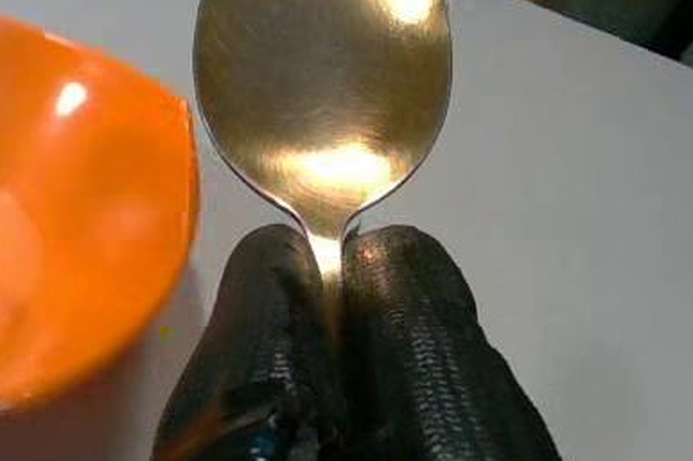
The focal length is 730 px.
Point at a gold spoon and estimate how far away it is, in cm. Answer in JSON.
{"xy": [322, 42], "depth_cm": 11.8}
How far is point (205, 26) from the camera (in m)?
0.118
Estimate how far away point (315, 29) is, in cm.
11.8
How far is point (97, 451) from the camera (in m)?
0.244
